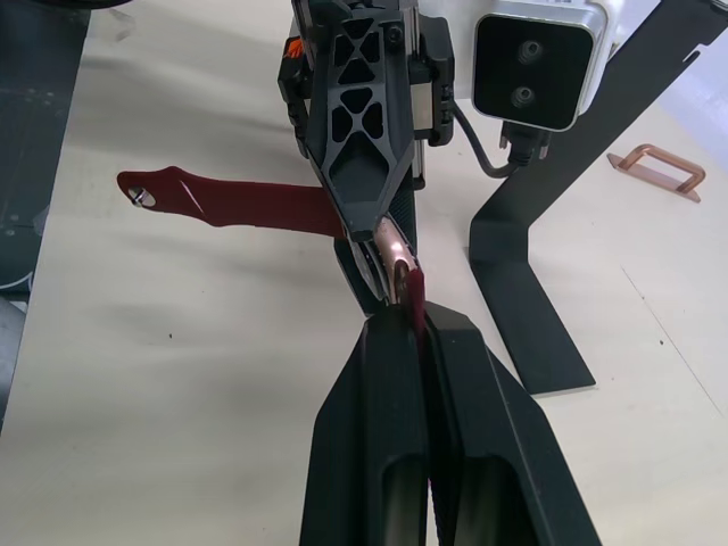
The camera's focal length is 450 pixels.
The z-distance from the camera to point [132, 281] is 19.7 cm.
Between point [394, 229] and point [82, 439], the more distant from the lens is point [82, 439].
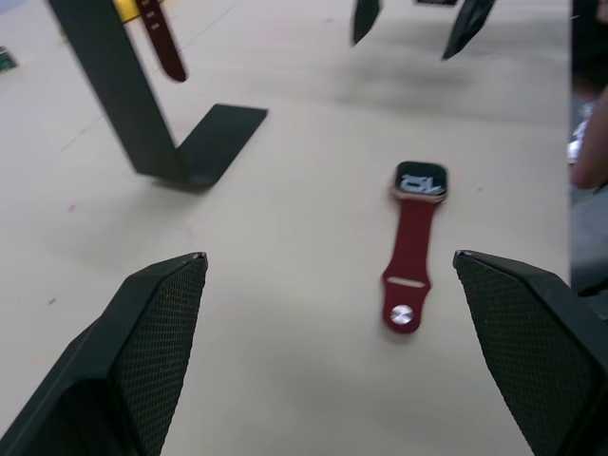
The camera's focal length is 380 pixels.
The z-distance from the camera to point [254, 166] is 32.0 cm.
Between point [438, 244] and point [209, 172], the more distant from the lens is point [209, 172].
